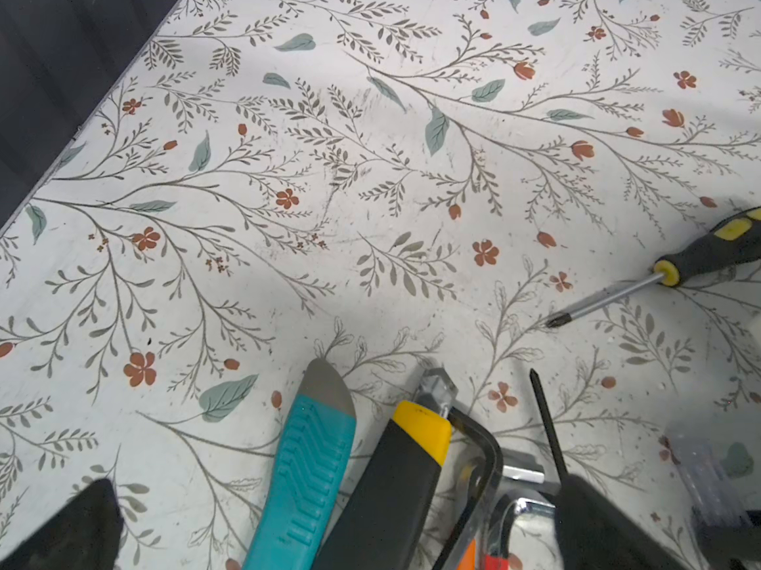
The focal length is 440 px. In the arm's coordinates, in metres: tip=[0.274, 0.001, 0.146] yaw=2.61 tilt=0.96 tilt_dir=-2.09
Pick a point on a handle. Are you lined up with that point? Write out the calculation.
Handle: pixel (366, 551)
Where the gripper would land if lowered vertically: (336, 507)
Gap right in the picture ≈ 0.013 m
Gap up in the picture ≈ -0.016 m
Picture right, in the arm's axes = (cos(yaw), sin(yaw)) = (cos(2.61), sin(2.61)) = (-0.862, 0.507)
Picture up, in the arm's axes = (-sin(yaw), cos(yaw)) = (-0.507, -0.862)
Move = gap right * picture right + gap up * picture up = 0.013 * (-0.862, 0.507) + (-0.016) * (-0.507, -0.862) = (-0.003, 0.020) m
Goal = tip + move = (0.274, 0.001) + (-0.003, 0.020) = (0.271, 0.021) m
Distance to move = sqrt((-0.003)^2 + 0.020^2) = 0.02022 m
Lined up (within 0.02 m)? 0.02022 >= 0.02, so no
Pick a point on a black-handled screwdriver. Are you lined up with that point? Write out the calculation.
Black-handled screwdriver: pixel (756, 231)
Where the gripper would land if lowered vertically: (336, 507)
Gap right in the picture ≈ 0.236 m
Gap up in the picture ≈ 0.125 m
Picture right, in the arm's axes = (cos(yaw), sin(yaw)) = (cos(2.61), sin(2.61)) = (-0.862, 0.507)
Picture up, in the arm's axes = (-sin(yaw), cos(yaw)) = (-0.507, -0.862)
Move = gap right * picture right + gap up * picture up = 0.236 * (-0.862, 0.507) + 0.125 * (-0.507, -0.862) = (-0.267, 0.012) m
Goal = tip + move = (0.274, 0.001) + (-0.267, 0.012) = (0.007, 0.013) m
Distance to move = sqrt((-0.267)^2 + 0.012^2) = 0.267 m
Lined up (within 0.02 m)? 0.267 >= 0.02, so no
